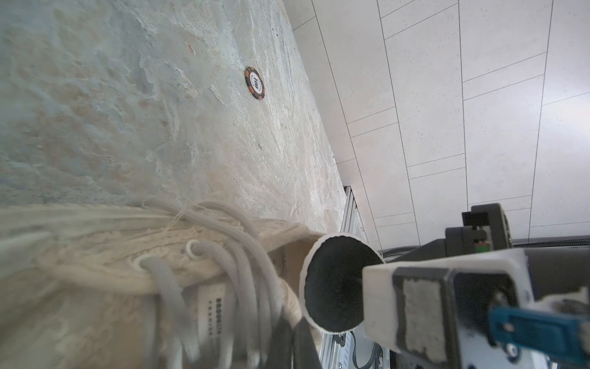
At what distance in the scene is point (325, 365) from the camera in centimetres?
32.8

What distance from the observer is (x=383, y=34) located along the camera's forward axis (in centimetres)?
50.2

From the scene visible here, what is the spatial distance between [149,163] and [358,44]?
1.714 feet

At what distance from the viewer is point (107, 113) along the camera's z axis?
142 millimetres

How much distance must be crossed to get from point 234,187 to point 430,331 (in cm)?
20.0

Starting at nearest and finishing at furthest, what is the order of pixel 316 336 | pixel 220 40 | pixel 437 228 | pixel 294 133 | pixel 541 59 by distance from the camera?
1. pixel 316 336
2. pixel 220 40
3. pixel 294 133
4. pixel 541 59
5. pixel 437 228

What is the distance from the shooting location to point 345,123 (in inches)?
24.05

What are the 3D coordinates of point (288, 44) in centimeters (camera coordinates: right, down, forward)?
(-1.3, -25.4, 44.5)

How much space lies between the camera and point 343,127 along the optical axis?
24.37 inches

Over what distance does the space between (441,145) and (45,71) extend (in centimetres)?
69.0

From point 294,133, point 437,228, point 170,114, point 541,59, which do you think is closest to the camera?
point 170,114

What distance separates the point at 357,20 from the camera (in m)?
0.501

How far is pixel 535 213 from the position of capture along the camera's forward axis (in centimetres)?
60.9

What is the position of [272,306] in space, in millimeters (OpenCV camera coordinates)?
(-10, 49, 91)

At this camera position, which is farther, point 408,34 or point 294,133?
point 408,34

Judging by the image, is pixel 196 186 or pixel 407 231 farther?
pixel 407 231

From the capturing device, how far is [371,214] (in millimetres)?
744

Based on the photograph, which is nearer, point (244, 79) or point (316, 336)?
point (316, 336)

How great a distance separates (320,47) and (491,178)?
0.546 meters

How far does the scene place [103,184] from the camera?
0.131 m

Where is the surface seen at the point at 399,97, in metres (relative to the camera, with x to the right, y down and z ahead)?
(0.254, -0.196, 0.551)

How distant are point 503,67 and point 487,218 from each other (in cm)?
51.3

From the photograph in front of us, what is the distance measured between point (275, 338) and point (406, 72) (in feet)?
1.950
